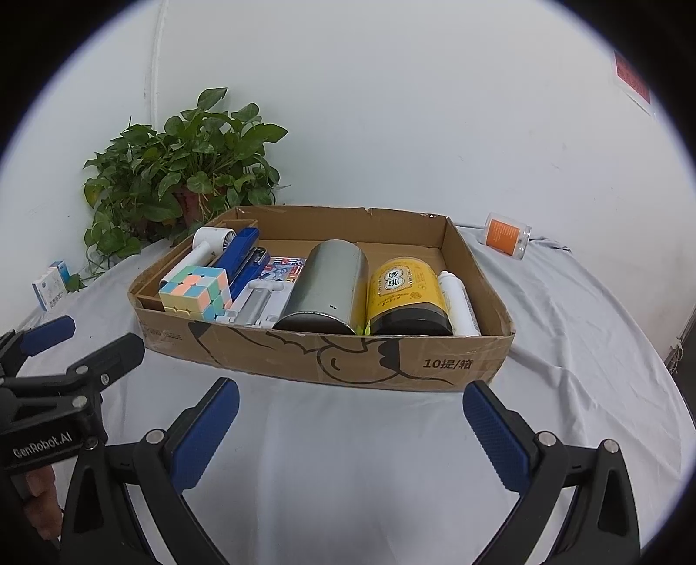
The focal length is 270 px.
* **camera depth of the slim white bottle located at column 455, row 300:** 29.6 cm
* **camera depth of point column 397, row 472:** 18.9 cm
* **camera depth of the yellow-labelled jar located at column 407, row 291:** 24.7 cm
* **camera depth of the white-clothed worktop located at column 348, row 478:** 18.4 cm
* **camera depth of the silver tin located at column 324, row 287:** 26.1 cm
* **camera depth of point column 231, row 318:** 26.0 cm
